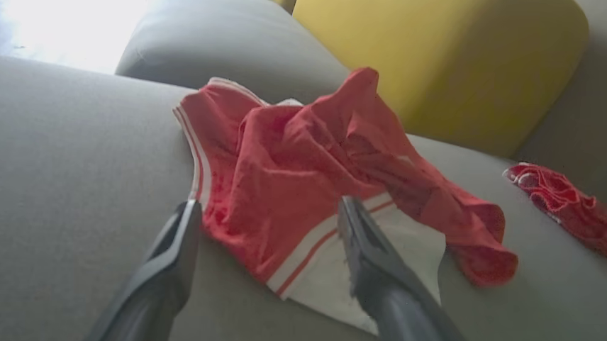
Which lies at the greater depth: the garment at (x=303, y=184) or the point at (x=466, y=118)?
That would be the point at (x=466, y=118).
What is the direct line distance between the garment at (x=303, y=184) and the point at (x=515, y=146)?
~76 centimeters
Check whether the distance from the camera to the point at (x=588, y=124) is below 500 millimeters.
No.
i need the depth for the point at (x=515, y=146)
Somewhere near 85 centimeters.
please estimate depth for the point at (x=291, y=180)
Somewhere near 27 centimeters.
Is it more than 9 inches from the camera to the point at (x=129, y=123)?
Yes.
